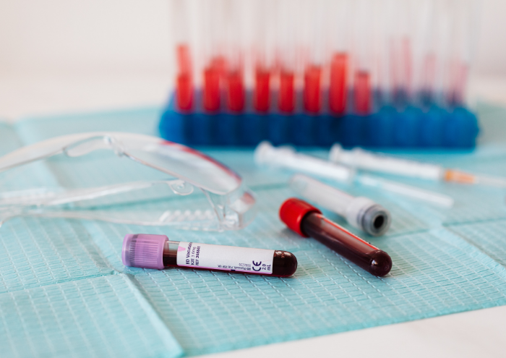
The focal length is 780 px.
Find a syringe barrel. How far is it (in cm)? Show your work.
Position in the image: (384, 163)
Opposite edges: (329, 152), (442, 174)
Span in pixels = sqrt((442 - 329)^2 + (174 - 152)^2) = 115 px
Physical span: about 7.1 cm
Distance = focal length * physical span / span in pixels = 780 * 7.1 / 115 = 48.2 cm
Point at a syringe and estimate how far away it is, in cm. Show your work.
Position in the image: (339, 173)
Opposite edges: (255, 150), (452, 202)
Span in pixels = sqrt((452 - 255)^2 + (202 - 150)^2) = 204 px
Physical span: about 12.4 cm
Distance = focal length * physical span / span in pixels = 780 * 12.4 / 204 = 47.4 cm
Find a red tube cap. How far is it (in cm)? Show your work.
Position in the image: (296, 213)
Opposite edges: (285, 223), (306, 202)
Span in pixels = sqrt((306 - 285)^2 + (223 - 202)^2) = 30 px
Physical span: about 1.5 cm
Distance = focal length * physical span / span in pixels = 780 * 1.5 / 30 = 39.0 cm
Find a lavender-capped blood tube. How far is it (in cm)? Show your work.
Position in the image: (204, 257)
Opposite edges: (123, 248), (296, 265)
Span in pixels = sqrt((296 - 123)^2 + (265 - 248)^2) = 174 px
Physical span: about 7.9 cm
Distance = focal length * physical span / span in pixels = 780 * 7.9 / 174 = 35.4 cm
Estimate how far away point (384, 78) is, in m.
0.526
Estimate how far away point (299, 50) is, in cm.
52.0
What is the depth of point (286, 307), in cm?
33.4
